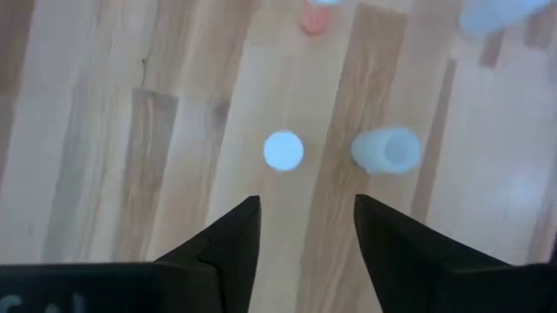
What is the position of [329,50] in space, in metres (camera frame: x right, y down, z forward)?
(0.042, -0.094, 0.244)

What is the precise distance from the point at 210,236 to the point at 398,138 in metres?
0.155

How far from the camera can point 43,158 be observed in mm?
239

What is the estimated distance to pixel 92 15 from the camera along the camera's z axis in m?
0.235

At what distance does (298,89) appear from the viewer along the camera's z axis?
9.65 inches

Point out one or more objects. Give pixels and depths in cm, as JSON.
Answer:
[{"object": "light-blue-capped vial", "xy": [283, 149], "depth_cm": 18.5}]

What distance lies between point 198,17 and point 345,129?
0.158 meters

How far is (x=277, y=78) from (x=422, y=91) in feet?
0.426

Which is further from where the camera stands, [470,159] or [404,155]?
[470,159]

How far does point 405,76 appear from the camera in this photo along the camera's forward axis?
0.248m

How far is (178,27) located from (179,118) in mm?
77

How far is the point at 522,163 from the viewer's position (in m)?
0.258

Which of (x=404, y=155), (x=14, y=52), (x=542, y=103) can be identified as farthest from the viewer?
(x=542, y=103)

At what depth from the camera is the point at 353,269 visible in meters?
0.257

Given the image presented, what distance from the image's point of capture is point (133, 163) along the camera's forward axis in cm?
24.3

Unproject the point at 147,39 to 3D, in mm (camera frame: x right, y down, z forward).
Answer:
(-113, -102, 237)

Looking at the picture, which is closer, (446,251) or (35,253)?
(446,251)

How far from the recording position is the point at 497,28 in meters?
0.225
